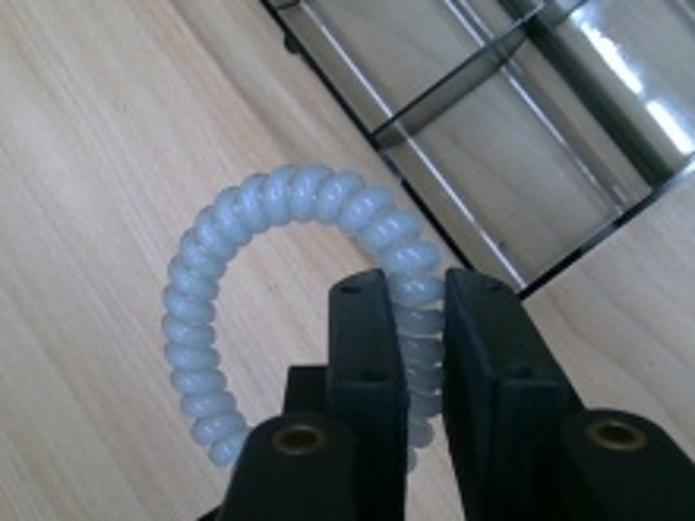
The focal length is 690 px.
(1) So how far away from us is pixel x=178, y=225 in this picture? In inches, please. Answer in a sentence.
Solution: Pixel x=178, y=225 appears at a camera distance of 9.1 inches.
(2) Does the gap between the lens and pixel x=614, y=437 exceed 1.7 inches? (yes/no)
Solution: yes
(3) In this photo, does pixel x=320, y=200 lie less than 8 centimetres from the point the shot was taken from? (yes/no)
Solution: no
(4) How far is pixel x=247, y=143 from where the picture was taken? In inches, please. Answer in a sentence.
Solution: Pixel x=247, y=143 sits 9.0 inches from the camera.
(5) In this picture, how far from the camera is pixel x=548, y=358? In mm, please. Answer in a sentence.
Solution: Pixel x=548, y=358 appears at a camera distance of 79 millimetres.
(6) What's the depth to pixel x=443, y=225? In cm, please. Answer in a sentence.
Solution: Pixel x=443, y=225 lies at roughly 21.8 centimetres from the camera.
